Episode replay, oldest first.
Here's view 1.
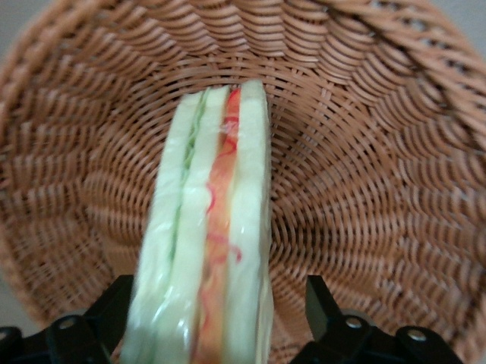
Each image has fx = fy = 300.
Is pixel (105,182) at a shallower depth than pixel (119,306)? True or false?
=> false
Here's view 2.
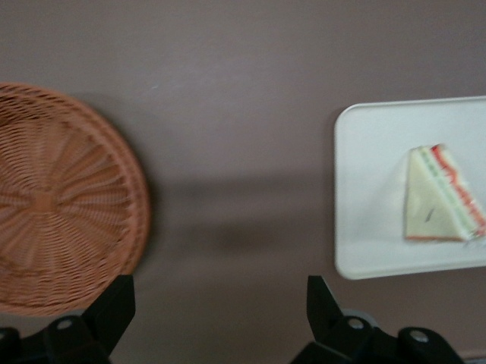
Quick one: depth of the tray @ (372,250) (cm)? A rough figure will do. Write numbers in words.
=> forty-five centimetres
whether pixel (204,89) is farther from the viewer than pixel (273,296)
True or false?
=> false
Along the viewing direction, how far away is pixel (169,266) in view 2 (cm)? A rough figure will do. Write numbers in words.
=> forty-four centimetres
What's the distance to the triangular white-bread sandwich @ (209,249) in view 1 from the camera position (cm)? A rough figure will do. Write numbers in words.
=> eleven centimetres
